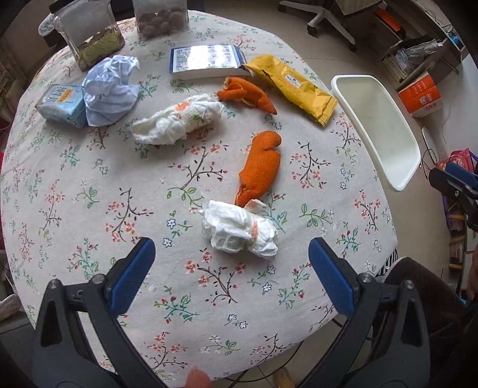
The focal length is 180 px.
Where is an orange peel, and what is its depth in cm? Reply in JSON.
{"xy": [261, 166], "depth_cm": 16.2}
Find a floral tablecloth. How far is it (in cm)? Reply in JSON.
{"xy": [89, 194], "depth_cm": 15.5}
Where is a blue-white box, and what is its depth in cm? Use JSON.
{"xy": [206, 61], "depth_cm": 19.0}
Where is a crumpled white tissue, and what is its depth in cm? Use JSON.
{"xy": [239, 229], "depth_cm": 13.1}
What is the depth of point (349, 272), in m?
0.071
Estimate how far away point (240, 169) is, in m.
0.180
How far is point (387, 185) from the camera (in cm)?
20.3
